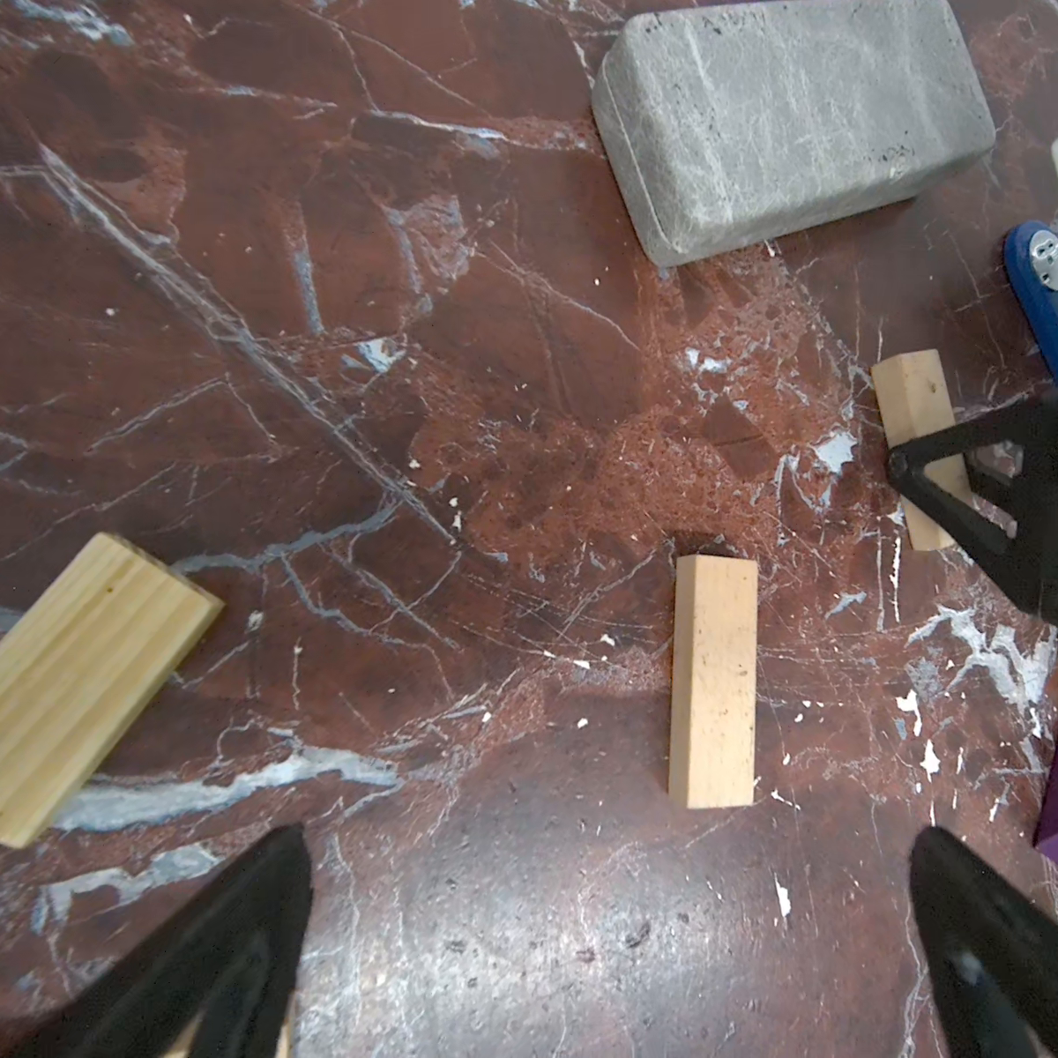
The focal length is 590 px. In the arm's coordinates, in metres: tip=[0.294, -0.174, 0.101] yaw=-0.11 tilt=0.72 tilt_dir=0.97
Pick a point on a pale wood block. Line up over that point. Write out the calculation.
Pale wood block: pixel (33, 718)
Spot straight below the gripper: (492, 754)
Gap right in the image ≈ -0.106 m
Gap up in the image ≈ 0.018 m
Image right, in the arm's axes = (cos(yaw), sin(yaw)) = (cos(-0.11), sin(-0.11)) = (0.994, -0.110)
Image up, in the arm's axes = (-sin(yaw), cos(yaw)) = (0.110, 0.994)
Move = gap right · image right + gap up · image up = -0.106 · (0.994, -0.110) + 0.018 · (0.110, 0.994) = (-0.103, 0.030) m
Goal = tip + move = (0.294, -0.174) + (-0.103, 0.030) = (0.191, -0.144) m
Distance to move = √((-0.103)² + 0.030²) = 0.107 m
Already lined up (within 0.02 m)? 0.107 ≥ 0.02, so no
